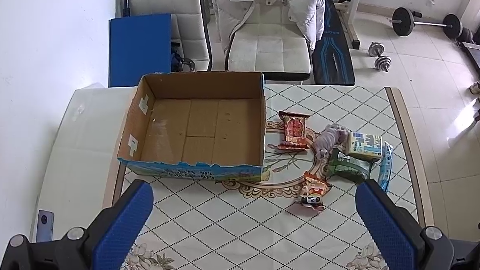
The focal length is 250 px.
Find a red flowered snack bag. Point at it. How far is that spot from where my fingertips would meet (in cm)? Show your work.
Where the fingertips would meet: pixel (254, 172), depth ~ 13.1 cm
Red flowered snack bag: pixel (295, 140), depth ~ 59.3 cm
Forward = object depth - fingertip depth = 59.3 - 13.1 = 46.2 cm
Right of the fingertips ~ 9.9 cm
Down from the fingertips ~ 4.3 cm
Total distance = sqrt(forward**2 + right**2 + down**2) = sqrt(46.2**2 + 9.9**2 + 4.3**2) = 47.4 cm
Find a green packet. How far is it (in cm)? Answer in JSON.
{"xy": [339, 162], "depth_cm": 54.1}
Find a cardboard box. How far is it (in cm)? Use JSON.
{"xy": [199, 124], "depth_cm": 63.9}
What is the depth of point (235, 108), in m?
0.663
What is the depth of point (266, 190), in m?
0.545
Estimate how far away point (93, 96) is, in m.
0.706
